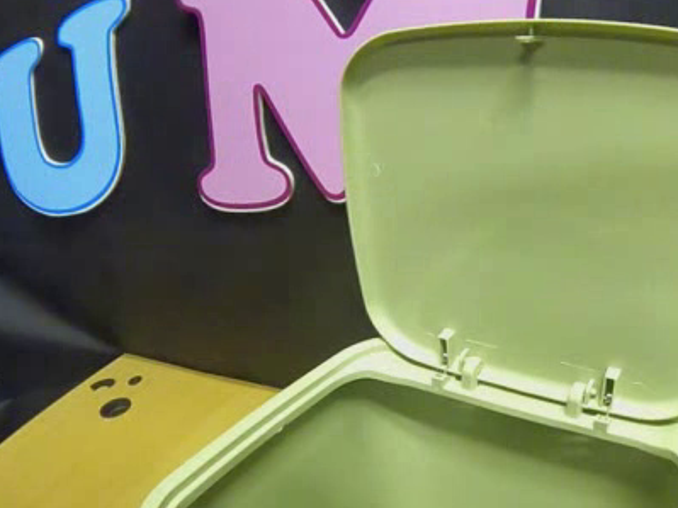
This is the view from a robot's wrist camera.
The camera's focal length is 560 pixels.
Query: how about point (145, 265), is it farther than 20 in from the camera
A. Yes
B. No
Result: A
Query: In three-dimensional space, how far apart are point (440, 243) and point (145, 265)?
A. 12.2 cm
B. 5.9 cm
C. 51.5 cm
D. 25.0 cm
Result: C
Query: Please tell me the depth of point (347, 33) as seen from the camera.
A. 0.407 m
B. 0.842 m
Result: A
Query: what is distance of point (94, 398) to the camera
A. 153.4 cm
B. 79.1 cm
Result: B
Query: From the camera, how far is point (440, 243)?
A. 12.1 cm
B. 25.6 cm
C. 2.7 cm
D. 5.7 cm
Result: B
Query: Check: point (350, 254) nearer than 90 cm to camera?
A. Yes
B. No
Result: A
